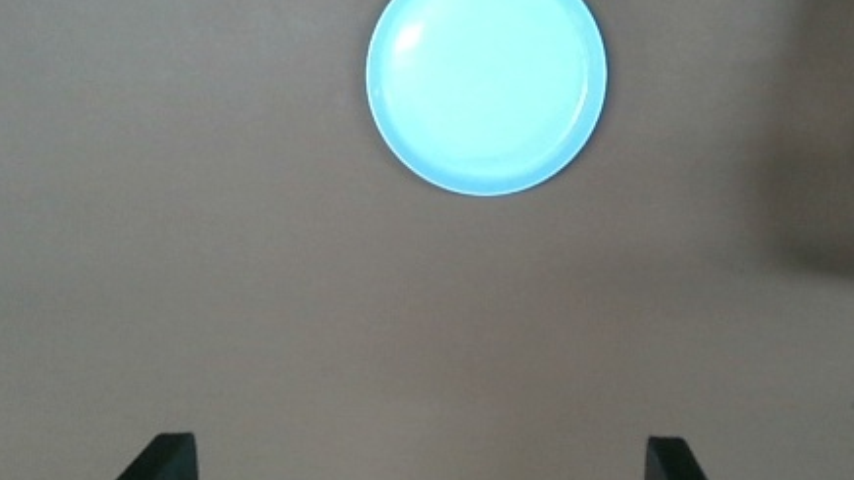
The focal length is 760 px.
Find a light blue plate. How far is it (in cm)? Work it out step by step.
Pixel: (486, 57)
Edges: (367, 74), (606, 74)
Span in pixels = 606 − 367 = 239 px
True span ≈ 18.5 cm
Distance from the camera = focal length × true span ÷ span in pixels = 760 × 18.5 ÷ 239 = 58.8 cm
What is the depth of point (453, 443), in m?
0.655
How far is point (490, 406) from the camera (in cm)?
64.8
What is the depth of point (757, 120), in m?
0.604
